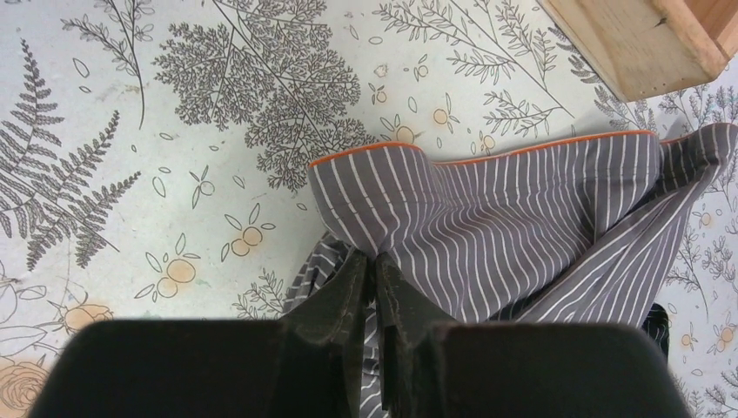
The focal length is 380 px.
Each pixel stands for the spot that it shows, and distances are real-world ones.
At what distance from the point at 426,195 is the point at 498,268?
0.061 metres

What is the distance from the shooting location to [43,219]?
0.539 feet

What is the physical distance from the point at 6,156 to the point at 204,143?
0.079 m

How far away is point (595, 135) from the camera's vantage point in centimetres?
22.7

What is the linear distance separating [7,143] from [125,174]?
0.046 m

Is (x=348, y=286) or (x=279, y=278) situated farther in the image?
(x=279, y=278)

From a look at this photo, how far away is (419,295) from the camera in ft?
0.315

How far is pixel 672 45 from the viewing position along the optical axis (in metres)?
0.193

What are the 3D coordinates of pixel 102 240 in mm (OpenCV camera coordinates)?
(-124, 12, 171)

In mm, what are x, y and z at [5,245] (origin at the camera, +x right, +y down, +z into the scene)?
(-158, 13, 161)

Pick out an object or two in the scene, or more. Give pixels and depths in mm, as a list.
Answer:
- grey striped underwear (522,195): 219 mm

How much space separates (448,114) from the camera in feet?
0.701

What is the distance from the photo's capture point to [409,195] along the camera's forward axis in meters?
0.161

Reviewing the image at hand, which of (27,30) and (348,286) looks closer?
(348,286)

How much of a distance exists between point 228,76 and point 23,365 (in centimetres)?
15.9

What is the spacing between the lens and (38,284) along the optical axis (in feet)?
0.542

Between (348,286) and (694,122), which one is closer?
(348,286)

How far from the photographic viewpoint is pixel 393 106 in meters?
0.205
